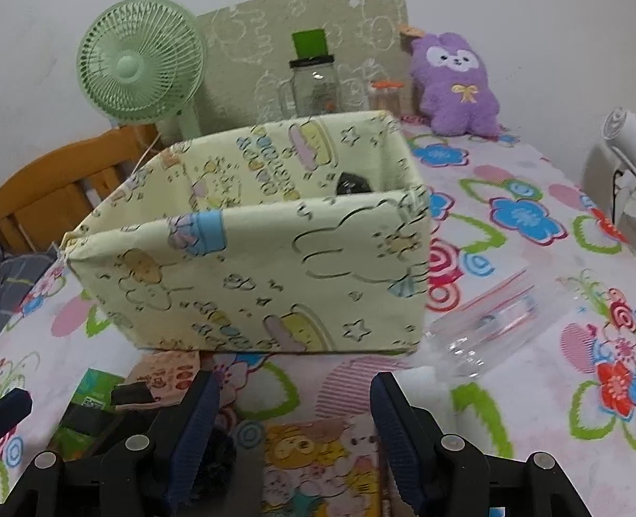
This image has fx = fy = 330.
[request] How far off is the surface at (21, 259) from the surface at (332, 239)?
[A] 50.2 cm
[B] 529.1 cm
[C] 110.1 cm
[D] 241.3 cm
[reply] [C]
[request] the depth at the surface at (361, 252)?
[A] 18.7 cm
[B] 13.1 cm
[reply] [B]
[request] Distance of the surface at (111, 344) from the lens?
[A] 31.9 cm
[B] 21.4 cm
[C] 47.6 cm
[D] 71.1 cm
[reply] [B]
